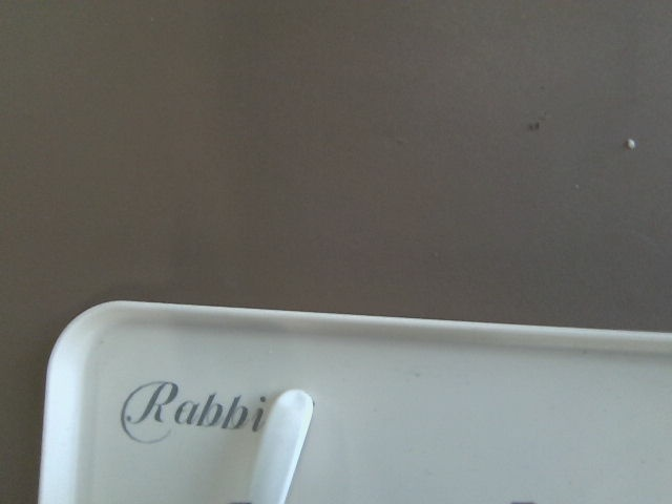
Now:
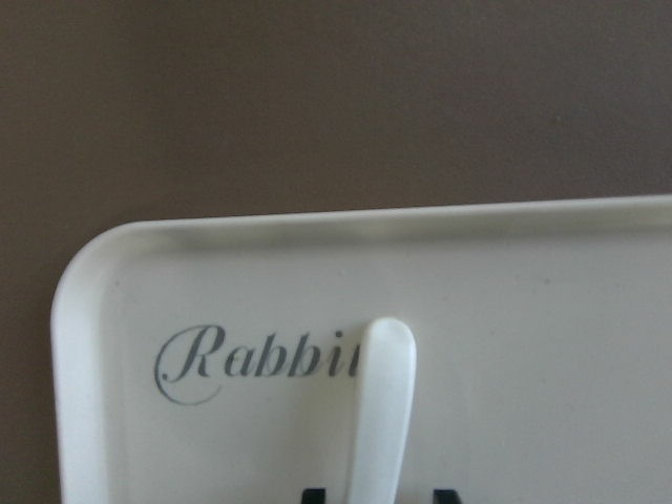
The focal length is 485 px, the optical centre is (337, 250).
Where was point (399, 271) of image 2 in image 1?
[311, 356]
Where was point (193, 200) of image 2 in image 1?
[166, 285]
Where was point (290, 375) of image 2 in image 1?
[223, 427]
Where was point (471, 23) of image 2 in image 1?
[380, 180]
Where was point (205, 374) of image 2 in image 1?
[159, 419]
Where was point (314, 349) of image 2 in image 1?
[243, 408]
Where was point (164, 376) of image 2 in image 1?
[128, 418]
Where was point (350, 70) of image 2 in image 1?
[290, 203]
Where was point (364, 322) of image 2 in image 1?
[280, 392]
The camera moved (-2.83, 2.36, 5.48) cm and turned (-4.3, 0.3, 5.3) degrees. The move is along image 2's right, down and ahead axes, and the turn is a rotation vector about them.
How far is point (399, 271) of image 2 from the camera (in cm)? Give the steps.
In image 1: (311, 356)
Lens distortion: small
Corrected for the turn = (311, 356) rotated by (4.3, -0.3, -5.3) degrees = (317, 321)
Parallax in x = 317 − 399 = -82 px
Pixels from centre = 317 − 337 = -20 px
Depth = (focal length × move right − pixels from centre × move ahead) ÷ parallax = (485 × (-2.83) − (-20) × 5.48) ÷ (-82) = (-1372.55 − (-109.6)) ÷ (-82) = -1262.95 ÷ (-82) = 15.4 cm
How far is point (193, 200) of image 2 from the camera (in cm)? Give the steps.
In image 1: (166, 285)
Lens distortion: small
Corrected for the turn = (166, 285) rotated by (4.3, -0.3, -5.3) degrees = (166, 264)
Parallax in y = 264 − 200 = 64 px
Pixels from centre = 264 − 250 = 14 px
Depth = (focal length × move down − pixels from centre × move ahead) ÷ parallax = (485 × 2.36 − 14 × 5.48) ÷ 64 = (1144.6 − 76.72) ÷ 64 = 1067.88 ÷ 64 = 16.7 cm
